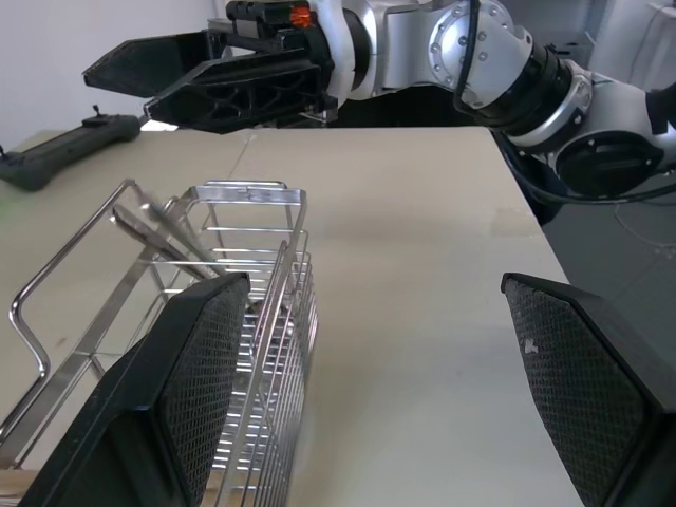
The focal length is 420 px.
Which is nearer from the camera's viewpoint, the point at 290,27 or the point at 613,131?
the point at 290,27

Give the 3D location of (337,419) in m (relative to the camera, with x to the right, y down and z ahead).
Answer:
(0.001, 0.115, 0.291)

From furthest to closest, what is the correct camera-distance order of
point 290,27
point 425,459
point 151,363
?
1. point 425,459
2. point 290,27
3. point 151,363

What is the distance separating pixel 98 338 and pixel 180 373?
0.166 meters

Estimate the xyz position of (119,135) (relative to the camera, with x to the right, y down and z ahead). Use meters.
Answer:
(-0.357, -0.199, 0.686)

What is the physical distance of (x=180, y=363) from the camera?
0.064 m

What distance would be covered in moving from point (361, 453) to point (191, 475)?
231mm

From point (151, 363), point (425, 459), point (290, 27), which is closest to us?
point (151, 363)

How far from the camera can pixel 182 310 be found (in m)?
0.074

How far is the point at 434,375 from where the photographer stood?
31.6cm

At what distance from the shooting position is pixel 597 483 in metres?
0.067

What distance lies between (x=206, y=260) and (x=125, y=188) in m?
0.060

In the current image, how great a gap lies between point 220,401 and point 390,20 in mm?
224

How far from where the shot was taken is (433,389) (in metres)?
0.307

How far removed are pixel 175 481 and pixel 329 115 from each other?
0.634 ft

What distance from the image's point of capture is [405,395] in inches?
11.98

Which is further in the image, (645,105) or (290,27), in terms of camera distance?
(645,105)

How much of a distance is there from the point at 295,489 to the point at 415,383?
0.112 metres

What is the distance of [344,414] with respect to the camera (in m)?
0.294

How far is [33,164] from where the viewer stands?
1.870ft

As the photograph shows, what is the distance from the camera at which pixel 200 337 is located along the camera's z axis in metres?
0.071

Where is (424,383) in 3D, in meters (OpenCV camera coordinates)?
(0.066, 0.096, 0.311)
